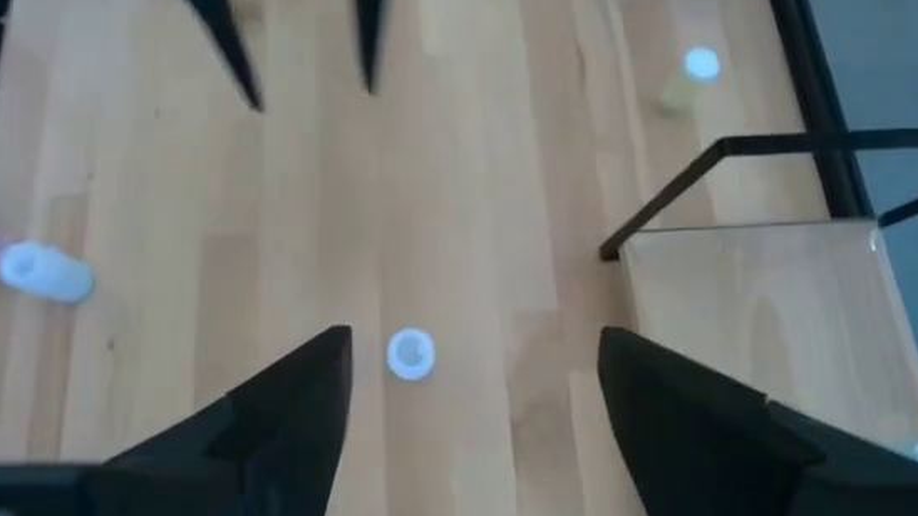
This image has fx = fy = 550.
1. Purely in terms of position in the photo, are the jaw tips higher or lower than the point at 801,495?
higher
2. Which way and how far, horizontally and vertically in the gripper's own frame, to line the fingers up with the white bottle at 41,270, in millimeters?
271 left / 83 down
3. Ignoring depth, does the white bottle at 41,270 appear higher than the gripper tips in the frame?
yes
